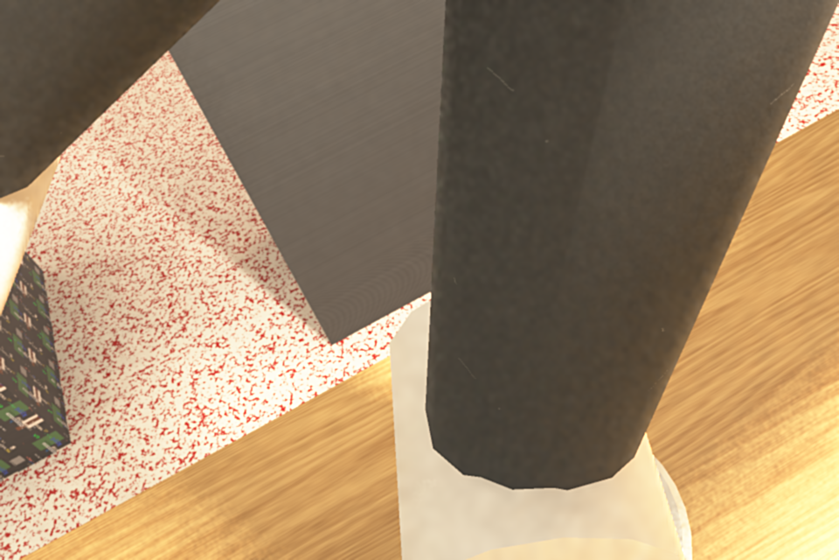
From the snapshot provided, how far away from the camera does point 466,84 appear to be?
0.570ft

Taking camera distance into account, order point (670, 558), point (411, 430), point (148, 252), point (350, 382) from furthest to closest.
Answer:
point (148, 252), point (350, 382), point (411, 430), point (670, 558)

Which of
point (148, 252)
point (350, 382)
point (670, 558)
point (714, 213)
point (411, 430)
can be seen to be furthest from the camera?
point (148, 252)

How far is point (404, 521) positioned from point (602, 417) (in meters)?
0.103

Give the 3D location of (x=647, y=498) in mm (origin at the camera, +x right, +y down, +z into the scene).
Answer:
(82, 79, 279)

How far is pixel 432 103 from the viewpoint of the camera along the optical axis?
112.6 cm

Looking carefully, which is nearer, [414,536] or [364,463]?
[414,536]

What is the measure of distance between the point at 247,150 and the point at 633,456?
33.58 inches

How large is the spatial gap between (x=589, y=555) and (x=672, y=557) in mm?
32

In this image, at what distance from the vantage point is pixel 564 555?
26.4 centimetres

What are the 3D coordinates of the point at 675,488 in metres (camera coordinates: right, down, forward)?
(0.128, 0.105, 0.387)

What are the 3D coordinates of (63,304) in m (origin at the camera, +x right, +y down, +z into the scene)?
(-0.743, 0.050, 1.608)

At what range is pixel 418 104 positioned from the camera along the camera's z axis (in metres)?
1.116

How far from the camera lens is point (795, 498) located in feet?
1.318

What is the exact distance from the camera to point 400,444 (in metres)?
0.320

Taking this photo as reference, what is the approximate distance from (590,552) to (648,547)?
2.0 centimetres

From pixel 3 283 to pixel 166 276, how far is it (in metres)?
1.459

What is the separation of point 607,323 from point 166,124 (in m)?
1.945

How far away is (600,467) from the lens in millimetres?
263

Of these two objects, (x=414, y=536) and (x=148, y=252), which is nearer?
(x=414, y=536)

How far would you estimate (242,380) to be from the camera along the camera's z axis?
1.356m

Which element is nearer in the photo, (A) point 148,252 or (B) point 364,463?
(B) point 364,463

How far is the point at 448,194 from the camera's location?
203 mm
